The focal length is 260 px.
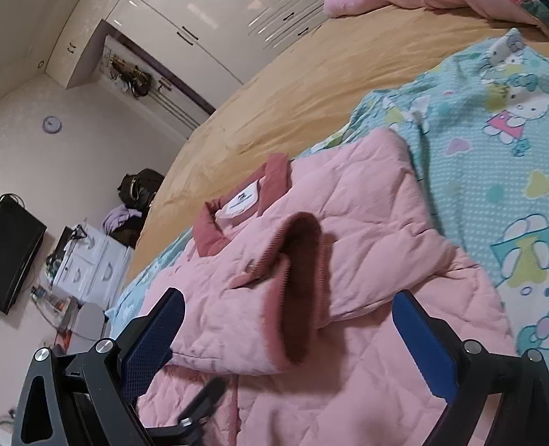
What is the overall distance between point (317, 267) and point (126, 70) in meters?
3.226

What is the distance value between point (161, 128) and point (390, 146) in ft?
11.419

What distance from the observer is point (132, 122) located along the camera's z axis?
276.1cm

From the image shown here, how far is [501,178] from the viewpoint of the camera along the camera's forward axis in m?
0.177

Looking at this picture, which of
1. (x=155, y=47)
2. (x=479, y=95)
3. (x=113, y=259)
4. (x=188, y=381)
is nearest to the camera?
(x=479, y=95)

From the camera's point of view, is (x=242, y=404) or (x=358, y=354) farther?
(x=242, y=404)

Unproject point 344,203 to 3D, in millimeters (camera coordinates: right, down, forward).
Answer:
(69, -19, 248)

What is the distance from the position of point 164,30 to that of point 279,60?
1524 millimetres

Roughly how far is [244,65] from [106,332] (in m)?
2.456

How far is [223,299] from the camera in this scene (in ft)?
0.766

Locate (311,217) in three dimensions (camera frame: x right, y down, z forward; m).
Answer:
(0.032, -0.005, 0.222)

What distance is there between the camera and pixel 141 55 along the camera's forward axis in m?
2.031

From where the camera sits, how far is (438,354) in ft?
0.212

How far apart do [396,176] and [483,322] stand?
153mm

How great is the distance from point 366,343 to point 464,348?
13.6 centimetres

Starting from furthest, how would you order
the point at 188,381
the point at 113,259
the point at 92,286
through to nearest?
the point at 113,259, the point at 92,286, the point at 188,381

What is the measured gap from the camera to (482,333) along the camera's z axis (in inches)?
4.48

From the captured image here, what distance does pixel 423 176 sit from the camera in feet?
0.793

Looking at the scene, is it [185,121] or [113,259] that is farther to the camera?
[185,121]

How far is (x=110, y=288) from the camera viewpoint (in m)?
1.447

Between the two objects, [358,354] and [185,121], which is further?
[185,121]

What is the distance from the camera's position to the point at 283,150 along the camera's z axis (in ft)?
1.695

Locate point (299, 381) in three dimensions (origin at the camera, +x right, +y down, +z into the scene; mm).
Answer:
(20, 140, 197)
